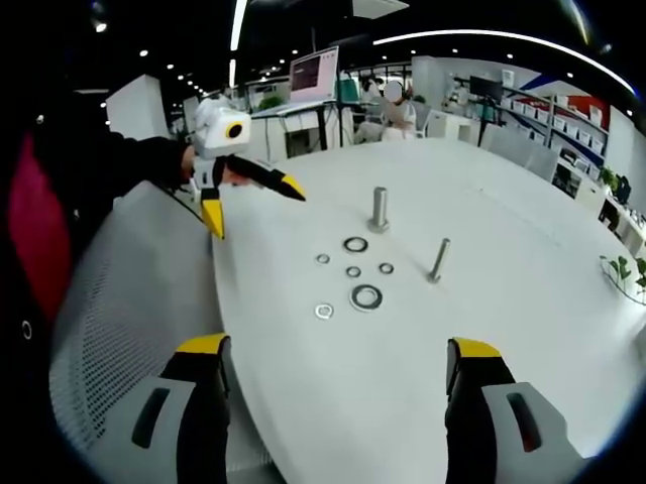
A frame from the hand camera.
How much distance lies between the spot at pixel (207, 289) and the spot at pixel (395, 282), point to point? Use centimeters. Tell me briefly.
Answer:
It comes to 24.9 cm.
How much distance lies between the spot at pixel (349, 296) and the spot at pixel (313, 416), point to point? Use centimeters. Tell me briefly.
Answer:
It comes to 13.2 cm.
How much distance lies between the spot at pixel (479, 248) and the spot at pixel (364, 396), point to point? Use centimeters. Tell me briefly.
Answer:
It comes to 26.3 cm.
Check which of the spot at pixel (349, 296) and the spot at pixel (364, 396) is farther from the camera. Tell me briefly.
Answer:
I think the spot at pixel (349, 296).
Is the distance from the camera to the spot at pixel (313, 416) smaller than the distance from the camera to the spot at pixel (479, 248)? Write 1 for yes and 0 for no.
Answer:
1
